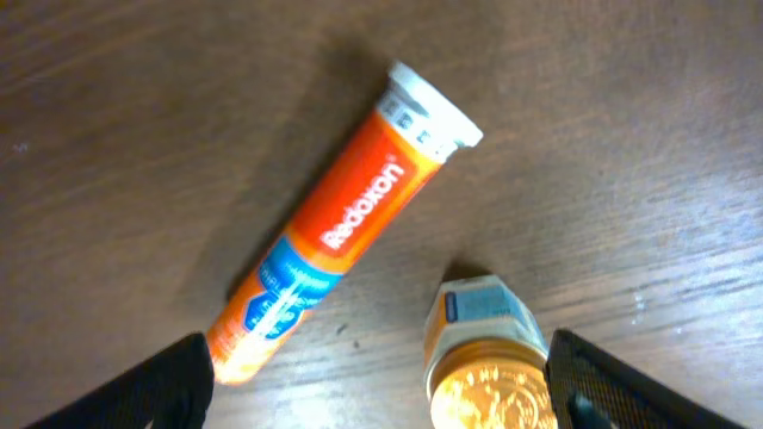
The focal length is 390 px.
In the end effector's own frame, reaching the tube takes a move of one centimetre to the right, five centimetres up and four centimetres forward.
